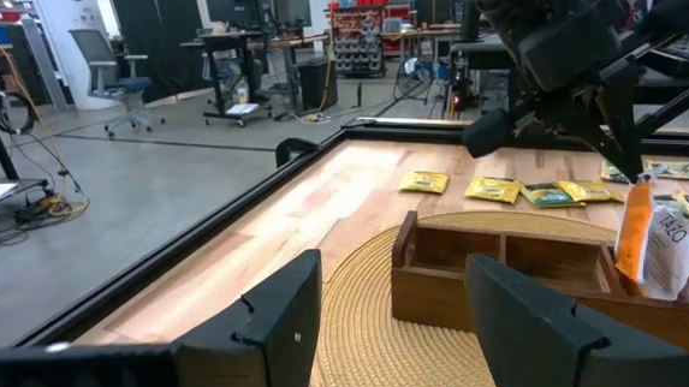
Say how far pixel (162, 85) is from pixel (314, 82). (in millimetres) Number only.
1890
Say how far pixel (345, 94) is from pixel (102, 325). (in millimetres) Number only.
4413
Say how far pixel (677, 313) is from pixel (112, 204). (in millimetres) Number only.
2866
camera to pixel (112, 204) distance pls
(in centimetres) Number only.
254.6
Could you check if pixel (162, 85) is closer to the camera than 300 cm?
no
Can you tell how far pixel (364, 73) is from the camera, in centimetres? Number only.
477.5
